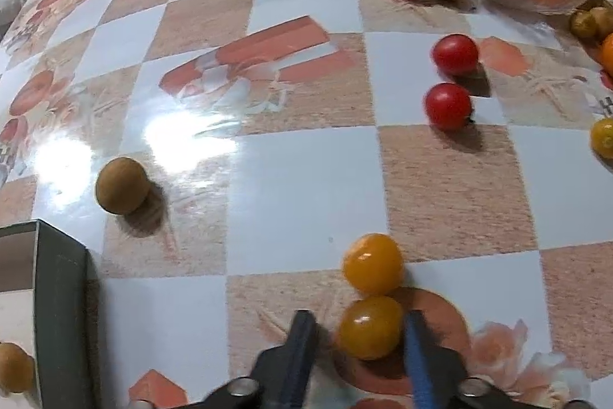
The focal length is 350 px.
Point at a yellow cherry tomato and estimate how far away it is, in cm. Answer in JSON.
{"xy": [373, 263], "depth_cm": 11.9}
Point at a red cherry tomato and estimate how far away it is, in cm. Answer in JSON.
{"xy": [456, 54], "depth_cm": 15.2}
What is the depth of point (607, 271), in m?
0.139
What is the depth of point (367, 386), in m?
0.123
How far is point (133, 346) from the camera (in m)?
0.122
